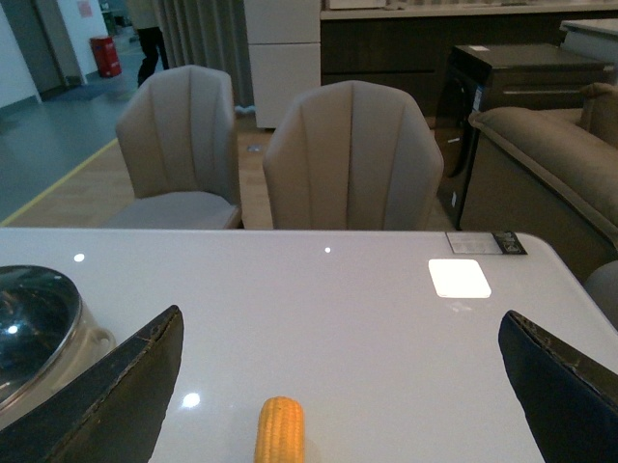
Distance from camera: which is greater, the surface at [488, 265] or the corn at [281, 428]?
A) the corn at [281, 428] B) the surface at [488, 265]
B
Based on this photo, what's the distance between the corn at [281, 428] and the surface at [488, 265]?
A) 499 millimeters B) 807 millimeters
A
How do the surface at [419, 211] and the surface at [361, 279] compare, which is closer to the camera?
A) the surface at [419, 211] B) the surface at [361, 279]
B
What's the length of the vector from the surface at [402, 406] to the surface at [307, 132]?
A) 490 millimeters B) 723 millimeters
B
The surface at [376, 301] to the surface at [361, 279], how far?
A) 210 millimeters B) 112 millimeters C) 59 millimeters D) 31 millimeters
C
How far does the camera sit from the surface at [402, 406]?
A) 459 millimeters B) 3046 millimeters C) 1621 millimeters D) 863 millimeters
A
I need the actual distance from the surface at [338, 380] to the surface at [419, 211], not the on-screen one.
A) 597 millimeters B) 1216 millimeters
A
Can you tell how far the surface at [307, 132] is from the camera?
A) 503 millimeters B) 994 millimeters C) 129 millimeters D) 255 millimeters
B
